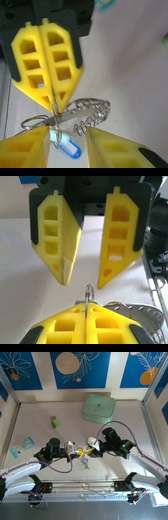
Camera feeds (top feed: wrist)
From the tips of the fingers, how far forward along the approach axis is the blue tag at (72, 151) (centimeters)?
10.3
